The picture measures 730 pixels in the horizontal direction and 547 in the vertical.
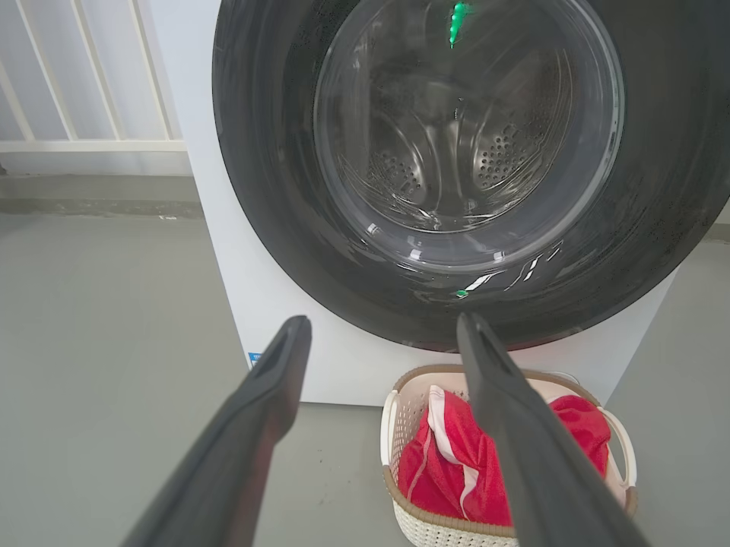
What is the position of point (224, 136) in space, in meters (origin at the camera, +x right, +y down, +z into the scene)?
(-0.149, -0.147, 0.410)

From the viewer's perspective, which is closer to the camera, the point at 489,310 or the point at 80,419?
the point at 489,310

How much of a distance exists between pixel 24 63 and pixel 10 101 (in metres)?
0.17

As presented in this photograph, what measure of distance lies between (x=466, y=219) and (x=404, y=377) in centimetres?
25.4

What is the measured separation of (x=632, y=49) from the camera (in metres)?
0.32

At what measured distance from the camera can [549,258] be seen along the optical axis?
431 mm

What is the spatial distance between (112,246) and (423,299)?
1.28 metres

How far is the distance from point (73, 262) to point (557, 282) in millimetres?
1432

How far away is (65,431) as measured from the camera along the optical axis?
68.6 centimetres

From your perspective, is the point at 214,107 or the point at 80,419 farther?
the point at 80,419

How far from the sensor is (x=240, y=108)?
1.286ft

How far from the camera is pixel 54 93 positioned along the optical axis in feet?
4.40

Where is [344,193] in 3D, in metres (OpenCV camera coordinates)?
(-0.023, -0.101, 0.477)

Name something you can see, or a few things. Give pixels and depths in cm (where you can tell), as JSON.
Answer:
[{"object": "basket", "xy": [391, 425]}, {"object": "white railing", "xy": [63, 145], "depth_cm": 146.4}]

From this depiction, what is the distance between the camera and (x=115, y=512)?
55.4cm

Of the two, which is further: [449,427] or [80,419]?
[80,419]

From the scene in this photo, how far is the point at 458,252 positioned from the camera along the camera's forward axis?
493 millimetres

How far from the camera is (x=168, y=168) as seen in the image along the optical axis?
62.35 inches
